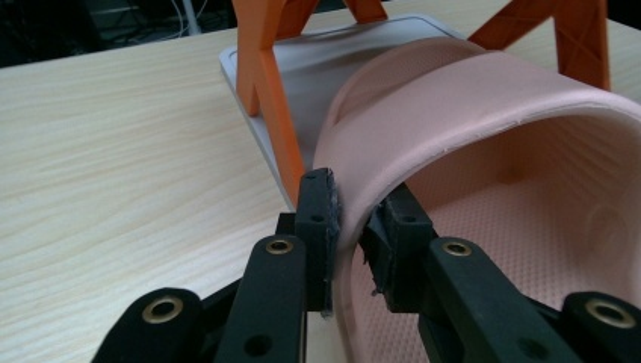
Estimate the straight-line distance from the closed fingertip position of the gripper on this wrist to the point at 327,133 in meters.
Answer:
0.07

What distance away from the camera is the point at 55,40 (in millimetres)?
1575

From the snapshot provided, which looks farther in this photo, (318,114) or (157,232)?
(318,114)

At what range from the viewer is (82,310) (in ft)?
0.52

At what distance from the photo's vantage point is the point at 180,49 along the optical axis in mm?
349

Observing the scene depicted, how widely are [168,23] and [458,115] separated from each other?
2.28 m

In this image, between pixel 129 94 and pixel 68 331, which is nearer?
pixel 68 331

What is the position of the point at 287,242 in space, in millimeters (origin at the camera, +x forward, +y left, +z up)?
(74, 7, -14)

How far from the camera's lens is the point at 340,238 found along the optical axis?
0.296ft

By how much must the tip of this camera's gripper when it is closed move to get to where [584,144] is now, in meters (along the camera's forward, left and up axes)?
(0.017, -0.096, 0.022)

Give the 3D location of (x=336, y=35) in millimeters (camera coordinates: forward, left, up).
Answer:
(344, -16, 153)

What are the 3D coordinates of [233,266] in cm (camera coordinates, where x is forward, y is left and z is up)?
(17.4, 4.6, -4.5)

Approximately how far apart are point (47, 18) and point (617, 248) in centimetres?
213.8

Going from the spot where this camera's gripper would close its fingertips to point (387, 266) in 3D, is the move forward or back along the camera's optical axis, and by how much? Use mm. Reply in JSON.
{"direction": "back", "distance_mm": 34}

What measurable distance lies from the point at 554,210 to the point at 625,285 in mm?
41

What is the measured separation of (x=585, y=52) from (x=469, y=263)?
26.0 cm

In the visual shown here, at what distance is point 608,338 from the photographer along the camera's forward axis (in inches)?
2.05

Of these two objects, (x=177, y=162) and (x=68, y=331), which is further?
(x=177, y=162)

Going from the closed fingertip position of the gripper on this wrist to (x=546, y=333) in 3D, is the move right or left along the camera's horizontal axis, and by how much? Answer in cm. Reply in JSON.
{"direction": "right", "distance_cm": 2.5}

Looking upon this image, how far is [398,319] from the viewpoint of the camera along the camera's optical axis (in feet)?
0.45

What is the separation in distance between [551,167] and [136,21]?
2371 mm

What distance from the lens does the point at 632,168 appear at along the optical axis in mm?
109

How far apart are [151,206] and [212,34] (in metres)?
0.25

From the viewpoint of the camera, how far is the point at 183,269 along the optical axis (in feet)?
0.57

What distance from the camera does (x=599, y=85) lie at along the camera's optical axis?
0.24 meters

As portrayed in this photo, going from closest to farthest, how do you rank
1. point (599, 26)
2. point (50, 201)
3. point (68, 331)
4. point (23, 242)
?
point (68, 331), point (23, 242), point (50, 201), point (599, 26)

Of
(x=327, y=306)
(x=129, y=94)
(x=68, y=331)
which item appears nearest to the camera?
(x=327, y=306)
